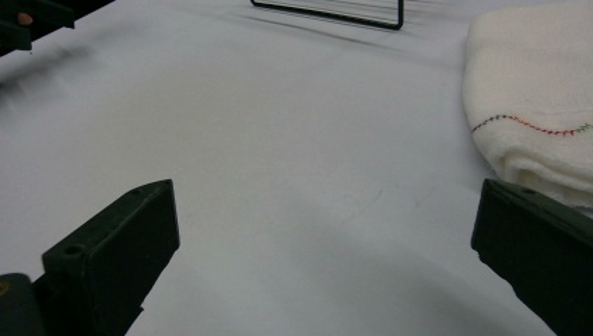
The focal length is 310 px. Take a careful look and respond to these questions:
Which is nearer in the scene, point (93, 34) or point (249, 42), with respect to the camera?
point (249, 42)

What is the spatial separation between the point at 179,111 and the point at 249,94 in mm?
62

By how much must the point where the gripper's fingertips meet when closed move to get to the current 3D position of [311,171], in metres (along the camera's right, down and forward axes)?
(0.000, -0.004, 0.064)

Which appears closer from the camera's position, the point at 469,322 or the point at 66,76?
the point at 469,322

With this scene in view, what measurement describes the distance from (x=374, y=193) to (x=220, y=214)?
0.085 meters

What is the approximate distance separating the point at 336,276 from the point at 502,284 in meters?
0.064

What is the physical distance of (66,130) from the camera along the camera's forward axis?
28.0 centimetres

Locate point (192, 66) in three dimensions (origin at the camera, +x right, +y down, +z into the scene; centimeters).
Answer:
(-10.3, -10.0, 30.1)

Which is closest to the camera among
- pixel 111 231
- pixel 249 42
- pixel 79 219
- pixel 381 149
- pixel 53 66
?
pixel 111 231

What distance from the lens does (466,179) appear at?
14.8cm

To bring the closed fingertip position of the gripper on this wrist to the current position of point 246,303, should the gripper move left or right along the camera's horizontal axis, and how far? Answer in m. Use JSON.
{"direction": "left", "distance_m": 0.031}

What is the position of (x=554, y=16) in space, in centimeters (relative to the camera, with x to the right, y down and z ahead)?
(18.1, -10.6, 21.2)

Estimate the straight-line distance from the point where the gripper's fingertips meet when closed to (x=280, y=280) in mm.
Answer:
54

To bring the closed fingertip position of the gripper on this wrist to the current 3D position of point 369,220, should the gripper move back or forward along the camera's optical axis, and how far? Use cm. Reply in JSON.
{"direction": "forward", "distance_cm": 3.5}

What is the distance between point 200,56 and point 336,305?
27.6 centimetres

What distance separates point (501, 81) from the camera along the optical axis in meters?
0.182

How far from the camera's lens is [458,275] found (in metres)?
0.122

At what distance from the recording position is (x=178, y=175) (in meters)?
0.202

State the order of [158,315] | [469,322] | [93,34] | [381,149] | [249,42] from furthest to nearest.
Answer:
[93,34], [249,42], [381,149], [158,315], [469,322]

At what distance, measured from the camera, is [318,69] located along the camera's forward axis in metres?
0.242

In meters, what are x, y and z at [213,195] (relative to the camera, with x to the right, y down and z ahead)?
(-0.050, 0.017, 0.183)

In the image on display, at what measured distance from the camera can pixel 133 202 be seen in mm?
74

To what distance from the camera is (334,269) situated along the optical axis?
0.445ft

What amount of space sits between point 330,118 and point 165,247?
0.143 m

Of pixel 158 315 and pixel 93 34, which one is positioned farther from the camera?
pixel 93 34

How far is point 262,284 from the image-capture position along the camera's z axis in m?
0.139
